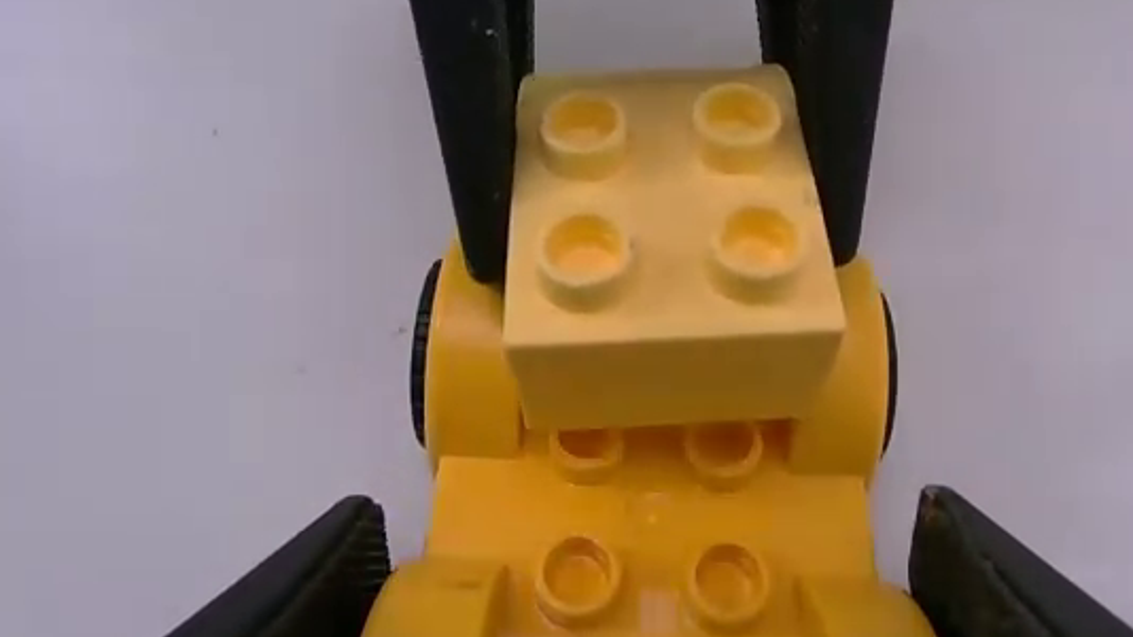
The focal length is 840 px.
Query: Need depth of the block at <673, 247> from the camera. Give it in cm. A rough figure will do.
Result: 9cm.
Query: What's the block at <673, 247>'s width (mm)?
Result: 33mm.
